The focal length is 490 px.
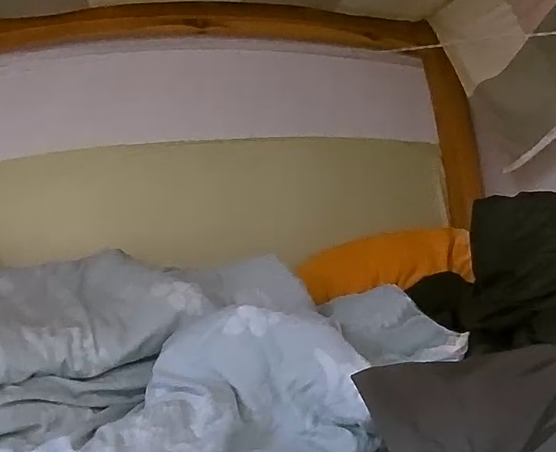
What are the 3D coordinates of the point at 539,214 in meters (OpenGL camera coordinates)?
(0.346, 0.034, -0.577)

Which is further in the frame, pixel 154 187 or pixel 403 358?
pixel 154 187

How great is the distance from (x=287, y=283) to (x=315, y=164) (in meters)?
0.464

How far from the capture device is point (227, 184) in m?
1.112

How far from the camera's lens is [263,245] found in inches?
43.40

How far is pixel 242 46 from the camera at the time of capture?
1186 mm

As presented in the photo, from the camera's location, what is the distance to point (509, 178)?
112.7 centimetres

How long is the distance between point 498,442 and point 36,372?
0.565m

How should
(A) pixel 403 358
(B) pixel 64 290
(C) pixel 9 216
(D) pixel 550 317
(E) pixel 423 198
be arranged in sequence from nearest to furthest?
1. (D) pixel 550 317
2. (A) pixel 403 358
3. (B) pixel 64 290
4. (C) pixel 9 216
5. (E) pixel 423 198

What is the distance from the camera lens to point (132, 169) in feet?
3.477

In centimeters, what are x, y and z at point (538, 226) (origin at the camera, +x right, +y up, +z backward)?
(33.9, 1.8, -56.9)

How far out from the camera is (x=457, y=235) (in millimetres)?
1018

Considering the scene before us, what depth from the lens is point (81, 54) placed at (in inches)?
42.15

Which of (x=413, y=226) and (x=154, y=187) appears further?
(x=413, y=226)

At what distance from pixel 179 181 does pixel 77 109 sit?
302mm

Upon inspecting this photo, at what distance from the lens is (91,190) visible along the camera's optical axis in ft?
3.362

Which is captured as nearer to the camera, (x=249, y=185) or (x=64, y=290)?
(x=64, y=290)

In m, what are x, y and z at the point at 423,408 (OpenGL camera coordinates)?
(0.098, -0.113, -0.291)

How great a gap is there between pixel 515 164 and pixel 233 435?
873 mm

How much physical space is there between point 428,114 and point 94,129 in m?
0.883

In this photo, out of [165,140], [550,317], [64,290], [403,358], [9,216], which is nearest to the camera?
[550,317]

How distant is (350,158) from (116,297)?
0.713 metres

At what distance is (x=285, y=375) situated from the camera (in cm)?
54.0
